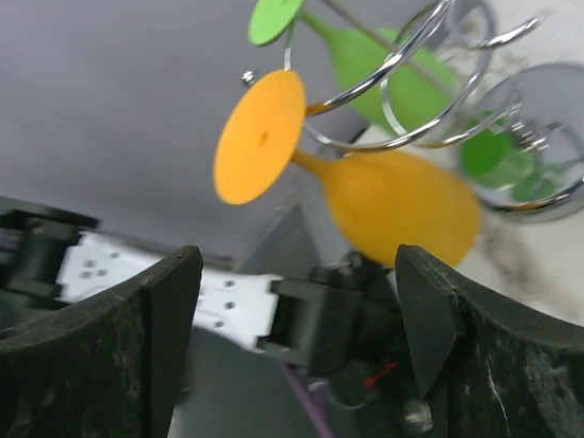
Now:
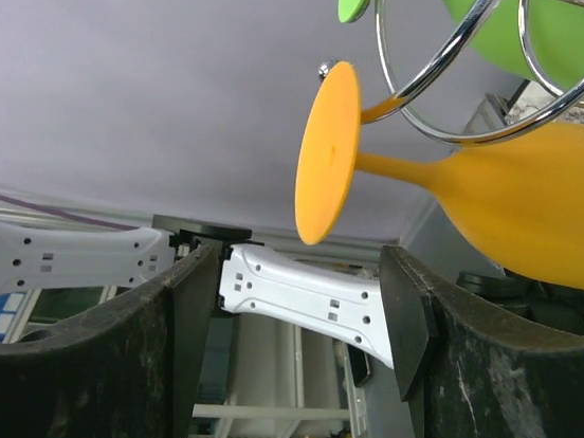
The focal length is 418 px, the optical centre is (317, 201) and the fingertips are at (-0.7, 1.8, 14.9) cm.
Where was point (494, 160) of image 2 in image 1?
[370, 167]
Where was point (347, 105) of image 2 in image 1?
[291, 102]
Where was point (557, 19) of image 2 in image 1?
[404, 85]
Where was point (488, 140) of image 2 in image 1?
[368, 150]
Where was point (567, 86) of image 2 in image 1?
[410, 129]
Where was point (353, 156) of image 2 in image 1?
[295, 140]
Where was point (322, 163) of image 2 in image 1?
[249, 145]
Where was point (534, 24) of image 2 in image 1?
[391, 84]
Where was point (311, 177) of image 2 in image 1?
[235, 156]
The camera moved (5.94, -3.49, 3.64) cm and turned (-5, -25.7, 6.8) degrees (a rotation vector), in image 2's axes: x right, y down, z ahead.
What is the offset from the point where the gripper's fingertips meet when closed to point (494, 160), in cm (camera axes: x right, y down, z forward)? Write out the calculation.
Same point in image 1: (370, 167)
Lens distortion: small
Corrected for the turn = (370, 167) rotated by (5, 25.7, -6.8) degrees = (581, 100)
Shift in x = 581 − 494 = 87 px
Pixels from centre = 581 − 317 = 264 px
Depth = (focal length × move right − pixels from centre × move ahead) ÷ shift = (418 × 5.94 − 264 × 3.64) ÷ 87 = (2482.92 − 960.96) ÷ 87 = 1521.96 ÷ 87 = 17.5 cm
Right of the camera = (x − centre x) × depth ÷ focal length = (494 − 317) × 17.5 ÷ 418 = 7.4 cm
Down from the camera = (y − centre y) × depth ÷ focal length = (160 − 201) × 17.5 ÷ 418 = -1.7 cm
From the fingertips = (right, down, depth) − fingertips = (7.4, -1.7, 17.5) − (-0.7, 1.8, 14.9) = (8.1, -3.5, 2.6) cm
Between the fingers? no
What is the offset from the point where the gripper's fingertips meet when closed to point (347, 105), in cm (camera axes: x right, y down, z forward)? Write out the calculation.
Same point in image 1: (291, 102)
Lens distortion: small
Corrected for the turn = (291, 102) rotated by (5, 25.7, -6.8) degrees = (473, 46)
Shift in x = 473 − 347 = 126 px
Pixels from centre = 473 − 317 = 156 px
Depth = (focal length × move right − pixels from centre × move ahead) ÷ shift = (418 × 5.94 − 156 × 3.64) ÷ 126 = (2482.92 − 567.84) ÷ 126 = 1915.08 ÷ 126 = 15.2 cm
Right of the camera = (x − centre x) × depth ÷ focal length = (347 − 317) × 15.2 ÷ 418 = 1.1 cm
Down from the camera = (y − centre y) × depth ÷ focal length = (105 − 201) × 15.2 ÷ 418 = -3.5 cm
From the fingertips = (right, down, depth) − fingertips = (1.1, -3.5, 15.2) − (-0.7, 1.8, 14.9) = (1.8, -5.3, 0.3) cm
Between the fingers? no
